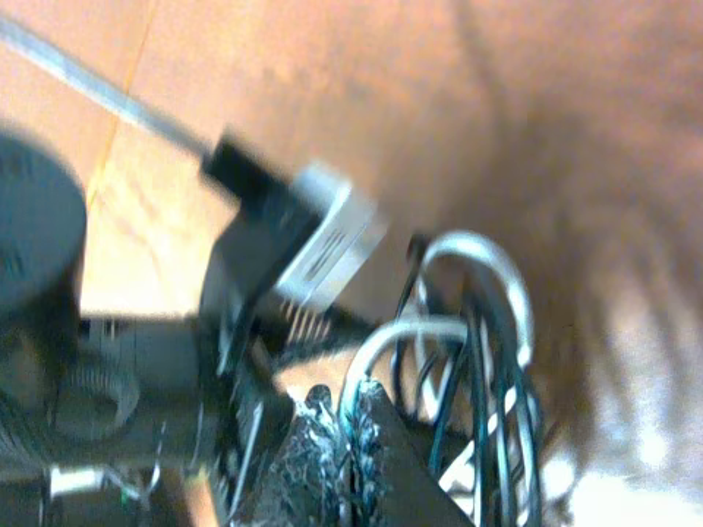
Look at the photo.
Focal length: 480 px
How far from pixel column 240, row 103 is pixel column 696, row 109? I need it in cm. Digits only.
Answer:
37.1
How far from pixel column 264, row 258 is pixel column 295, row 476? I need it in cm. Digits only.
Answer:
10.3
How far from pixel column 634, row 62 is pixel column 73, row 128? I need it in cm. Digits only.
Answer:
79.1
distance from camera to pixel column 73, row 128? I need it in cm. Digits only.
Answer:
74.0
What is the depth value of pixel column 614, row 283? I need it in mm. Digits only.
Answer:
191
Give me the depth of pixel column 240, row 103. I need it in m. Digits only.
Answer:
0.451
